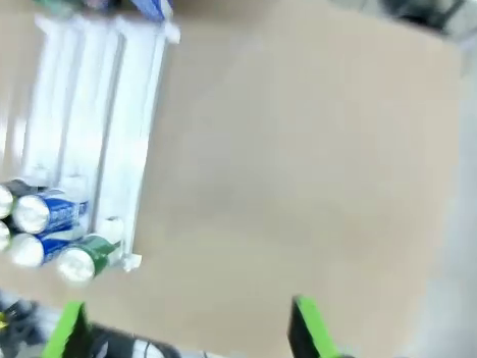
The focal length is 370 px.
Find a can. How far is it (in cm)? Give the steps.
Location: (49, 211)
Edge pixels: (47, 189), (54, 231)
Size in pixels = √((54 − 47)² + (231 − 189)²) = 43 px
Physical size ≈ 5.7 cm
Distance from the camera = focal length × physical size / size in pixels = 370 × 5.7 / 43 = 49.0 cm
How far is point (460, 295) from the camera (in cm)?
134.8
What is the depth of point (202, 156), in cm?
55.6
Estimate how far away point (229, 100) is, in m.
0.541
